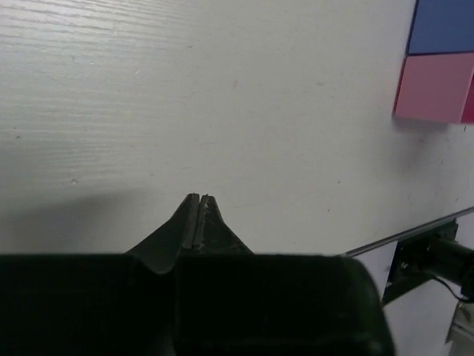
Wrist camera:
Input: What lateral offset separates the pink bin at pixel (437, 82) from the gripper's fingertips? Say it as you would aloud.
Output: ten inches right
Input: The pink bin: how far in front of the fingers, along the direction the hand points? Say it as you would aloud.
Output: eight inches
